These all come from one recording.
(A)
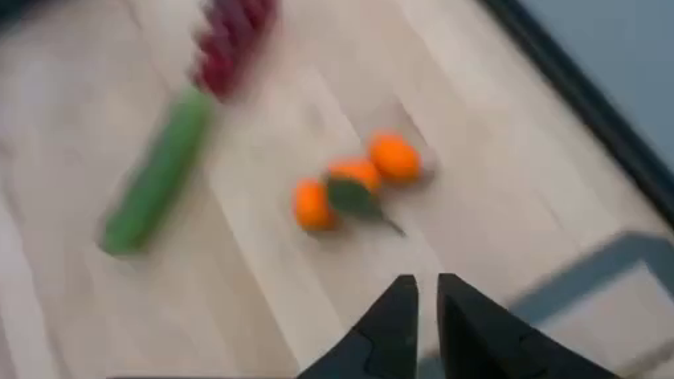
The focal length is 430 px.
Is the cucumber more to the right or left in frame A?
left
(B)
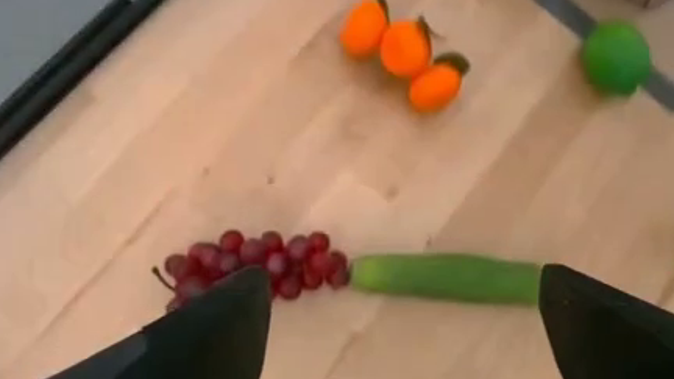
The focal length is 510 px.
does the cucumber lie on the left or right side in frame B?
right
